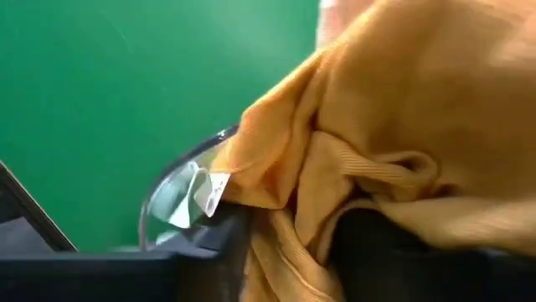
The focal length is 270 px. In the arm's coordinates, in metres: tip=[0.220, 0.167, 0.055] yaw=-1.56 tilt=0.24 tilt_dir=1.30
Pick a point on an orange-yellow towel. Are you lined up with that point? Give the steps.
Orange-yellow towel: at (394, 126)
Where the gripper would land: (293, 197)
Offset right in the picture ≈ 0.030 m
Offset up in the picture ≈ 0.035 m
Picture right, in the arm's axes = (cos(yaw), sin(yaw)) = (cos(-1.56), sin(-1.56)) = (0.011, -1.000)
Picture up, in the arm's axes = (-sin(yaw), cos(yaw)) = (1.000, 0.011)
Move = offset right * picture right + offset up * picture up = 0.030 * (0.011, -1.000) + 0.035 * (1.000, 0.011) = (0.035, -0.030) m
New position = tip + move = (0.220, 0.167) + (0.035, -0.030) = (0.255, 0.137) m
Distance to move = sqrt(0.035^2 + (-0.030)^2) = 0.046 m
Lined up (within 0.02 m)? 0.046 >= 0.02, so no
